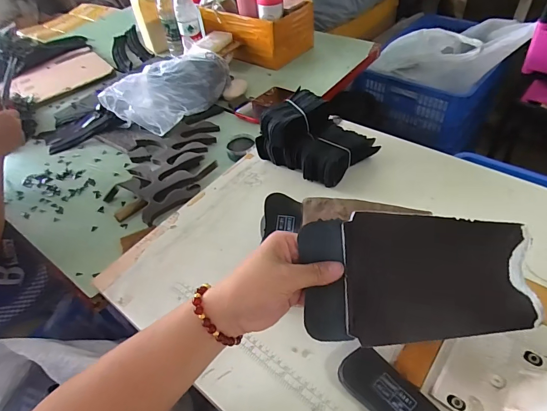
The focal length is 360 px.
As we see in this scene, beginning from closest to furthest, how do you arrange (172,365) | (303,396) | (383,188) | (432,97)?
(172,365), (303,396), (383,188), (432,97)

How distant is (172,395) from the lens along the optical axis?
0.324m

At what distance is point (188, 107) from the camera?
86.0 cm

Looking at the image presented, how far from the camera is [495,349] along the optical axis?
38.7 cm

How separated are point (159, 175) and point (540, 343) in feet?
2.165

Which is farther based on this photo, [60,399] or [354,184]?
[354,184]

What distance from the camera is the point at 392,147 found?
0.616 m

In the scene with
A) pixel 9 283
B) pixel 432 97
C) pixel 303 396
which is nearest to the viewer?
pixel 303 396

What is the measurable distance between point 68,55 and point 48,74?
120mm

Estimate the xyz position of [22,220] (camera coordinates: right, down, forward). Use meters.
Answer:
(-0.512, 0.030, 0.729)

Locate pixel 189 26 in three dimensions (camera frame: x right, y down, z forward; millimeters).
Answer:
(-254, -538, 1074)

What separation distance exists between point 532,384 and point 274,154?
1.553 feet

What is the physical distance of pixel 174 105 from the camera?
34.68 inches

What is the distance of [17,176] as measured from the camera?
82.4 cm

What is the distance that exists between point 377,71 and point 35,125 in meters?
1.062

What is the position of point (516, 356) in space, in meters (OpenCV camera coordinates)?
(0.259, 0.161, 0.381)

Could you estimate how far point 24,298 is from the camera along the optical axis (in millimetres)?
762

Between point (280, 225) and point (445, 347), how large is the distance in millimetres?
234

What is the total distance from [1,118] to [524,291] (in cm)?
88.5

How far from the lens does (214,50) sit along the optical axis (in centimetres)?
102.1

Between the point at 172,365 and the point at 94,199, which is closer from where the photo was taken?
the point at 172,365

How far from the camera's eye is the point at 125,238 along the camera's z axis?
0.642 m

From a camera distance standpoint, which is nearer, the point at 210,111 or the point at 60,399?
the point at 60,399
